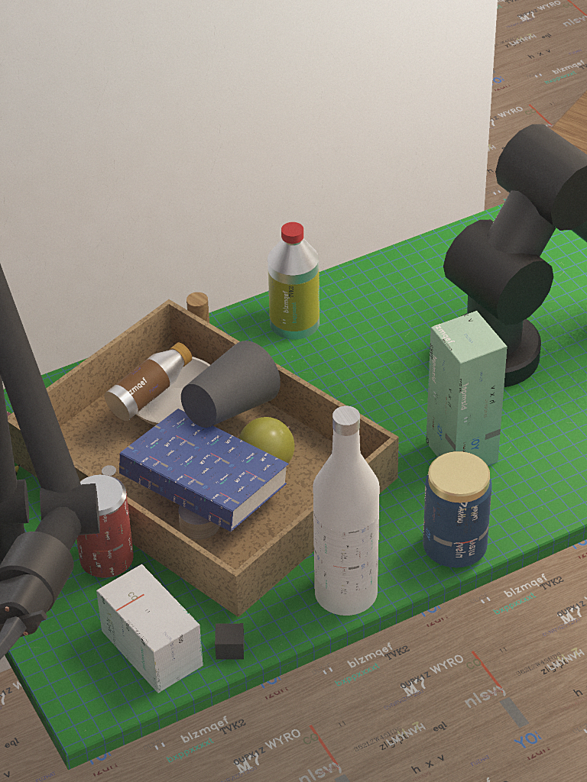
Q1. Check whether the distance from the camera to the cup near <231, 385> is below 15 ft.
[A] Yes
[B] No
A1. A

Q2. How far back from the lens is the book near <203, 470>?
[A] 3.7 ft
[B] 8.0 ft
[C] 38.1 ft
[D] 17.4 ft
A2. B

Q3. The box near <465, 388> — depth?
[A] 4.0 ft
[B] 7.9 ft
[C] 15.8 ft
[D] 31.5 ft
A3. B

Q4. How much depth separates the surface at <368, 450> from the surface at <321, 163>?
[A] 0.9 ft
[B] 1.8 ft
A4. B

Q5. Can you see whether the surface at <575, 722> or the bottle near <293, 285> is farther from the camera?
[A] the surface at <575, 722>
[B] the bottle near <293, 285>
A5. A

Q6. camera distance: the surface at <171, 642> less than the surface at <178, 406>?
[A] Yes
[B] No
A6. A

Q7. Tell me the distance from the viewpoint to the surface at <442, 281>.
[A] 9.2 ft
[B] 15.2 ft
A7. A

